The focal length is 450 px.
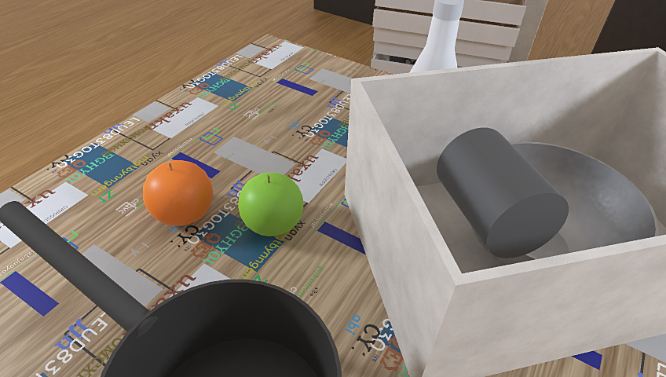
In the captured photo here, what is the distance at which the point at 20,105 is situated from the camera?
2.066m

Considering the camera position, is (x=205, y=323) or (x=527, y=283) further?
(x=205, y=323)

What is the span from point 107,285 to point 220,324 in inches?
4.10

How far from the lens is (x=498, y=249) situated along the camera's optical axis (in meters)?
0.367

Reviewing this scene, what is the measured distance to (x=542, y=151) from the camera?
54.7 centimetres

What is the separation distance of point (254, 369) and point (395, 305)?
0.143m

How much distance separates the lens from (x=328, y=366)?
1.190ft

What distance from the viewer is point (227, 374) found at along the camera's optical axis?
41.1cm

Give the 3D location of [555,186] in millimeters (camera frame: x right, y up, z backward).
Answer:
(275, 2, -557)

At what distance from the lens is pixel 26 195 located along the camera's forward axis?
1.882ft

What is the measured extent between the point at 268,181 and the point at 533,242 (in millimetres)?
273

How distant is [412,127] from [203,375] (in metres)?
0.340

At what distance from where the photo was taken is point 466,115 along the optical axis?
0.532 metres

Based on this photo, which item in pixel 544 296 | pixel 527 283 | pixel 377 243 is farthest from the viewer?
pixel 377 243

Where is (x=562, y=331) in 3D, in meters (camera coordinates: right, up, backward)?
(0.197, -0.122, -0.386)

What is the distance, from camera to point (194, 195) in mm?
504

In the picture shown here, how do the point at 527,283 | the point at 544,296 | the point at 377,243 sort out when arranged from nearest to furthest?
the point at 527,283 < the point at 544,296 < the point at 377,243

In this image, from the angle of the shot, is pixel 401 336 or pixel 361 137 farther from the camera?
pixel 361 137

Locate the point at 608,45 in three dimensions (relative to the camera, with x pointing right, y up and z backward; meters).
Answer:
(1.045, 0.541, -1.715)

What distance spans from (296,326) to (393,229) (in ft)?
0.393

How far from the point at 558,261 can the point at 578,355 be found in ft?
0.633

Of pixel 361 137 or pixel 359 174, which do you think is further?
pixel 359 174

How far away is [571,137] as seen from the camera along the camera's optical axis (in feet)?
1.977
